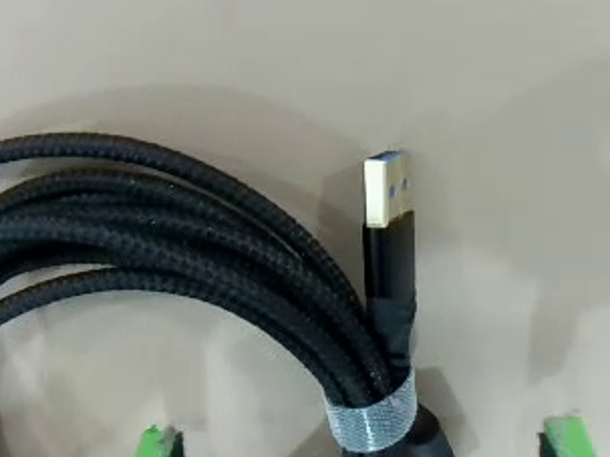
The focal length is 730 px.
sensor-to-pixel (147, 107) distance: 132 mm.
pixel (568, 405) vs pixel (449, 103) closest: Pixel (449, 103).
closest to lens, pixel (470, 298) or pixel (508, 79): Pixel (508, 79).
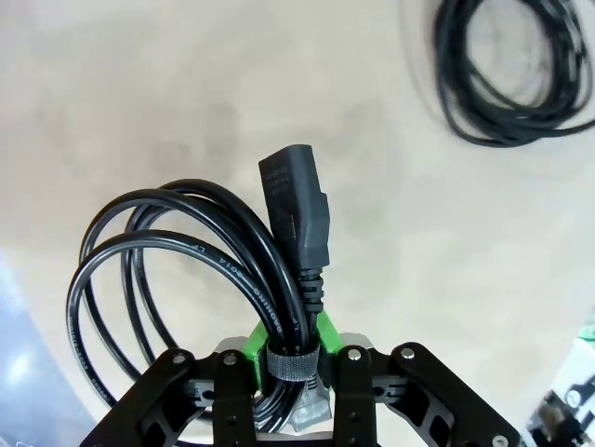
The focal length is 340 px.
sensor-to-pixel (6, 284) distance: 214 mm.
pixel (469, 139) vs pixel (359, 293) closest: Pixel (469, 139).
closest to lens, pixel (282, 239) or pixel (179, 280): Pixel (282, 239).
